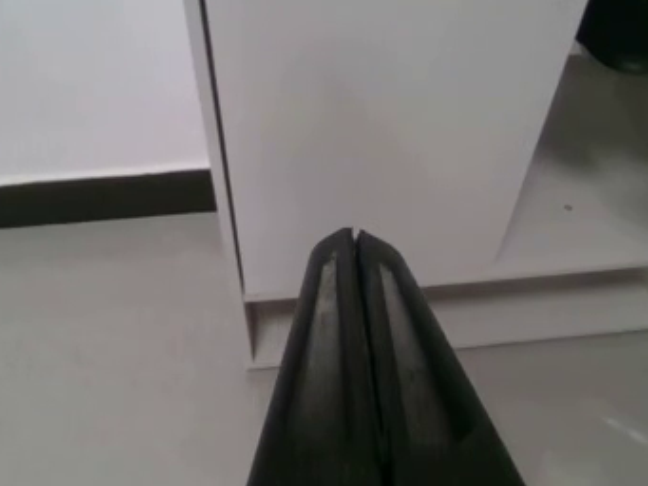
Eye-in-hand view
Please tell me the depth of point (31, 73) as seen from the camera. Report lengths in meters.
0.571

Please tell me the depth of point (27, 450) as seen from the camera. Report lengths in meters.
0.536

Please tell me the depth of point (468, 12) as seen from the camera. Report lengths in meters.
0.346

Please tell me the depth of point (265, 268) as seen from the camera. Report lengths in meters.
0.474

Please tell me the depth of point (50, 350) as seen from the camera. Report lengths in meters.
0.599

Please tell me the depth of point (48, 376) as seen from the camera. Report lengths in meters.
0.582

